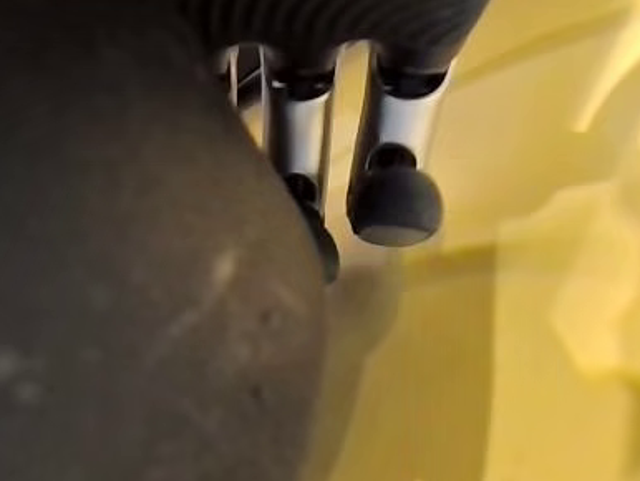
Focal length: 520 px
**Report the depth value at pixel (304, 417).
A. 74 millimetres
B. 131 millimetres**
A

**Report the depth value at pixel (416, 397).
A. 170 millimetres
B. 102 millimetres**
A

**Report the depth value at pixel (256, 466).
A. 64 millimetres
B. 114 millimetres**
A

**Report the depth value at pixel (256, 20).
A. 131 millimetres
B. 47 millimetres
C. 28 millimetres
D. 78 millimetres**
D

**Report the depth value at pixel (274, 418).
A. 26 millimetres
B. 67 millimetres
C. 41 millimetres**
B

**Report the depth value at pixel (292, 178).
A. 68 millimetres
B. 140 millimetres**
B

